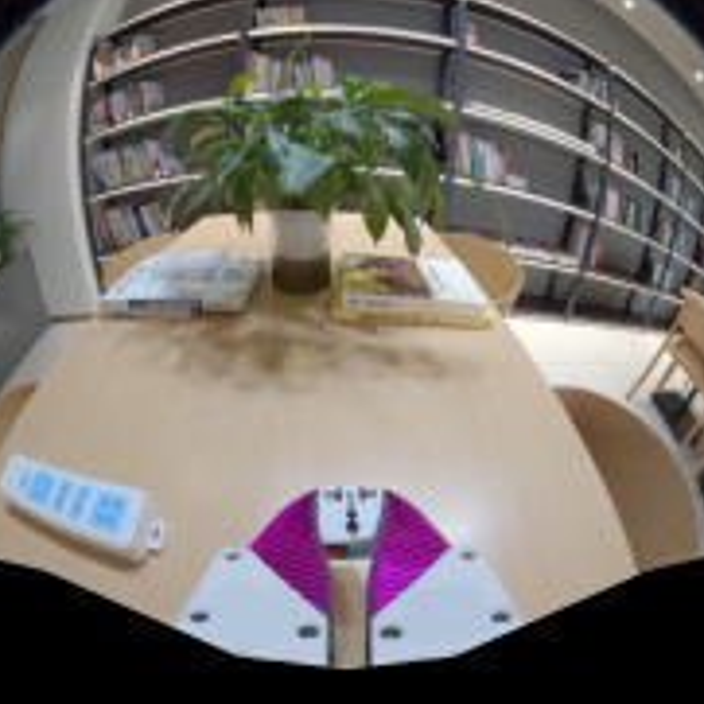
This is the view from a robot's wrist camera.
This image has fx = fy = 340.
### Tell me the distance from the viewpoint to the surface at (211, 414).
12.4 inches

### Work out how far the surface at (530, 289) is from the camera's viewpoint.
89.7 inches

### is the surface at (418, 157) nearer to camera compared to the surface at (519, 332)
True or false?
true

### What is the distance between the camera and the surface at (126, 519)?
7.1 inches

### From this vantage point, how far off is the surface at (355, 387)?
14.1 inches

### how far apart the surface at (211, 414) and the surface at (418, 157)
12.9 inches

### The surface at (511, 122) is how far from the camera?
53.2 inches

